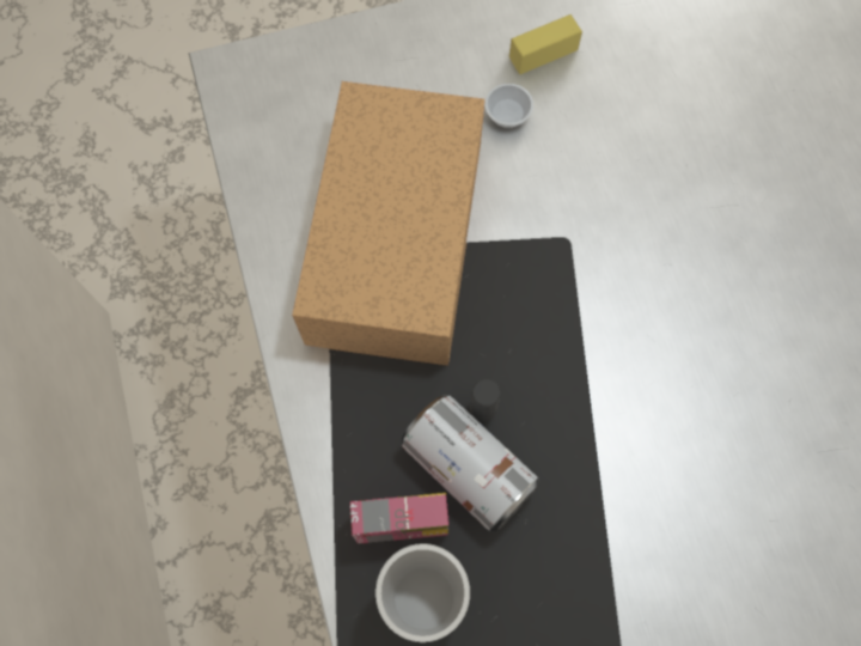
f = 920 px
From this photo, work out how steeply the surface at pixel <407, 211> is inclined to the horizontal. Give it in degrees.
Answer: 0
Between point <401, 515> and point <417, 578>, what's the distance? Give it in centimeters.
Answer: 7.8
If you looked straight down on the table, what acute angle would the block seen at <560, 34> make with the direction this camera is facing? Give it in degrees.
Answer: 65
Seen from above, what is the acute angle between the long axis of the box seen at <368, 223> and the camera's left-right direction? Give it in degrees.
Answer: 82
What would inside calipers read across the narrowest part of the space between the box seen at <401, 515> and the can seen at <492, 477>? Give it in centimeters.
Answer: 0.7
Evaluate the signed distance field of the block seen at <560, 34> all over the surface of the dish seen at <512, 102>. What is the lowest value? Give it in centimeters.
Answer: 2.5
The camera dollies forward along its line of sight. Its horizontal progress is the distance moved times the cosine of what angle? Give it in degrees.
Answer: 70
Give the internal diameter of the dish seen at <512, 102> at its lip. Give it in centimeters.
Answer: 4.8
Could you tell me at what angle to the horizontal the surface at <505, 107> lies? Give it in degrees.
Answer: 1
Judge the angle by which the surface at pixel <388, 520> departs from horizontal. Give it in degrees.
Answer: 0
